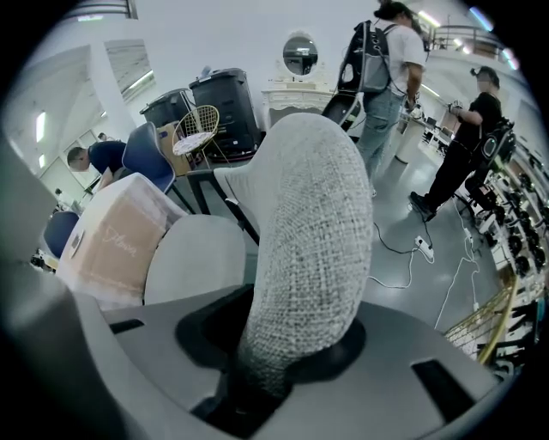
the depth at the spot at pixel x=229, y=164?
A) 20 inches
B) 35 inches
C) 60 inches
C)
the depth at the spot at pixel x=268, y=127?
A) 61 inches
B) 13 inches
C) 129 inches
D) 28 inches
A)
the depth at the spot at pixel x=298, y=270?
A) 4 inches
B) 3 inches
C) 2 inches
D) 1 inch
B)
the depth at the spot at pixel x=214, y=254?
A) 55 inches
B) 29 inches
C) 15 inches
D) 8 inches
C)
the depth at the spot at pixel x=213, y=277?
A) 22 inches
B) 59 inches
C) 36 inches
D) 13 inches
D)
